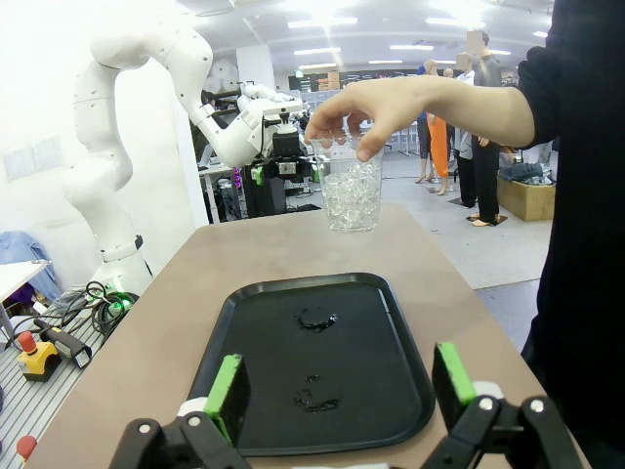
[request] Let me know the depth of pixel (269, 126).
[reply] Pixel (269, 126) sits about 63.9 cm away.
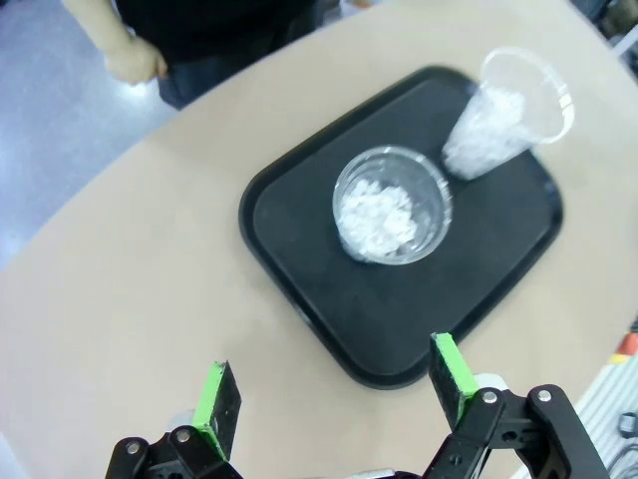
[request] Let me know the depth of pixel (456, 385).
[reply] Pixel (456, 385) sits about 10.3 cm away.
